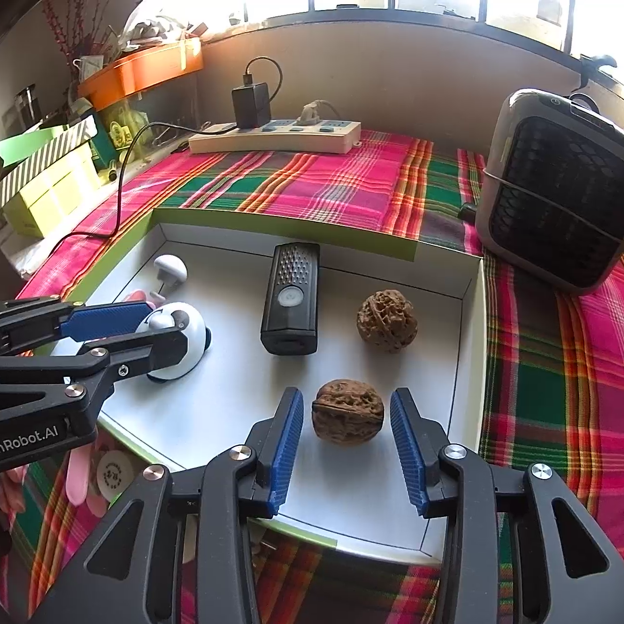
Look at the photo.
### Turn the image upside down: which of the darker walnut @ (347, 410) or the beige power strip would now appear lower?
the beige power strip

### A list sorted from nearest to farthest from the camera puts the darker walnut before the beige power strip. Is that order correct or wrong?
correct

### Pulled directly away from the camera, would the beige power strip lead the way ahead of the darker walnut?
yes

